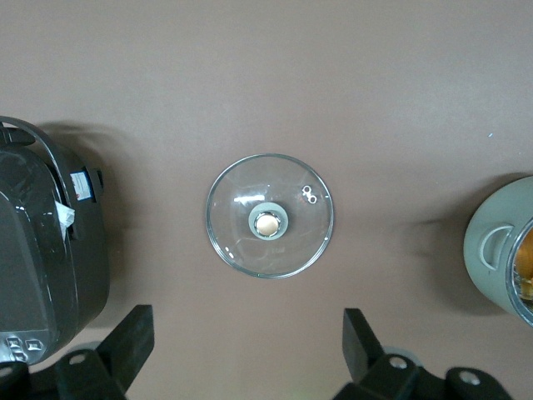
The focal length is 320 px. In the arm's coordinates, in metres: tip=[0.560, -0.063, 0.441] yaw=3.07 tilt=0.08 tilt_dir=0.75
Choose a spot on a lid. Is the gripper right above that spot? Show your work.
Lid: at (269, 214)
Spot straight below the gripper: (276, 204)
Gap right in the picture ≈ -0.012 m
Gap up in the picture ≈ -0.014 m
Picture right, in the arm's axes = (cos(yaw), sin(yaw)) = (cos(3.07), sin(3.07)) = (-0.997, 0.072)
Picture up, in the arm's axes = (-sin(yaw), cos(yaw)) = (-0.072, -0.997)
Move = gap right × picture right + gap up × picture up = -0.012 × (-0.997, 0.072) + (-0.014) × (-0.072, -0.997) = (0.013, 0.013) m
New position = tip + move = (0.560, -0.063) + (0.013, 0.013) = (0.573, -0.050) m
Length of the move = √(0.013² + 0.013²) = 0.018 m
Lined up (within 0.02 m)? 0.018 < 0.02, so yes
